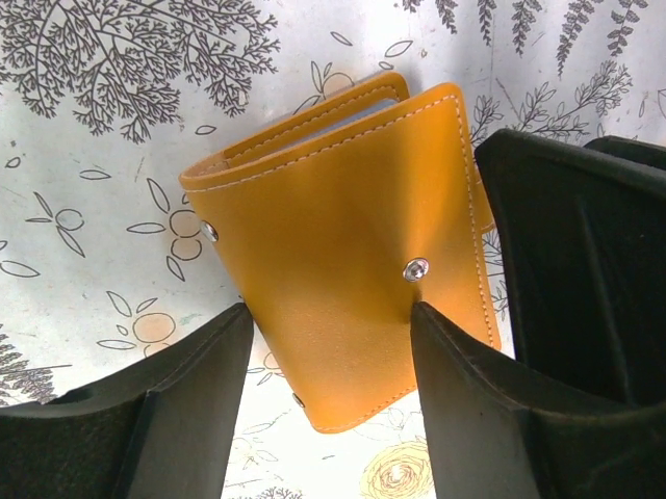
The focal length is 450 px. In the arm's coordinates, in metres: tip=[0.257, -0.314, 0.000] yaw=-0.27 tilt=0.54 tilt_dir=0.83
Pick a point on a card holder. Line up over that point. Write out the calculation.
Card holder: at (331, 228)
Going straight down, the gripper lands at: (330, 310)
Error right in the picture ~ -0.004 m
Error up in the picture ~ 0.034 m
Picture right, in the arm's axes = (cos(yaw), sin(yaw)) = (cos(-0.27), sin(-0.27)) = (0.964, -0.267)
Picture up, in the arm's axes = (-sin(yaw), cos(yaw)) = (0.267, 0.964)
Move = error right * picture right + error up * picture up = -0.004 * (0.964, -0.267) + 0.034 * (0.267, 0.964) = (0.005, 0.034) m
Goal = tip + move = (0.257, -0.314) + (0.005, 0.034) = (0.262, -0.280) m
Distance to move = sqrt(0.005**2 + 0.034**2) = 0.034 m
Lined up to begin with (within 0.02 m)? 0.034 >= 0.02, so no
